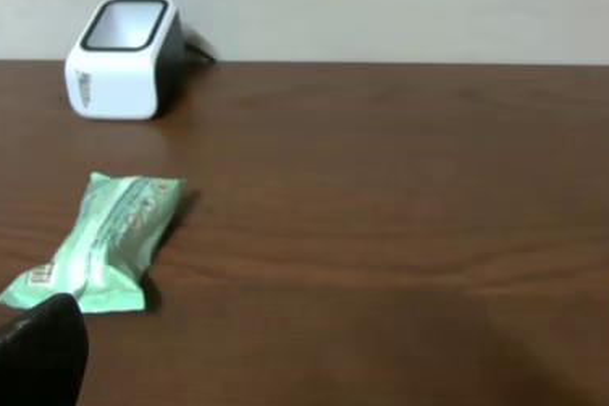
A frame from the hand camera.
Prompt: To get my fingers lined up with the pale green pouch, which way and how far do I move sideways?
A) left by 13.0 cm
B) right by 13.0 cm
Response: A

